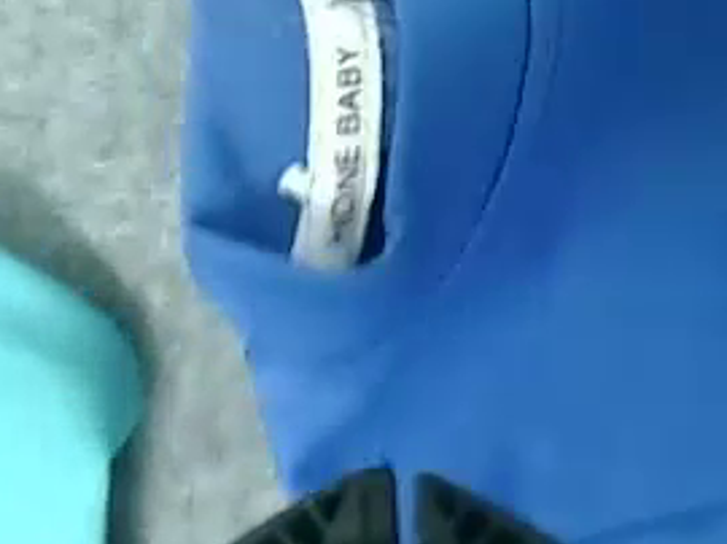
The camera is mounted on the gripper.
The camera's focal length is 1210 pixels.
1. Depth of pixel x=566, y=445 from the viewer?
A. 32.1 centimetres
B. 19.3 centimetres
B
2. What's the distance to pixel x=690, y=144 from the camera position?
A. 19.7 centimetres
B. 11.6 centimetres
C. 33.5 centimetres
A
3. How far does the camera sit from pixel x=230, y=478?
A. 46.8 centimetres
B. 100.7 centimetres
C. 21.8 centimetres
C
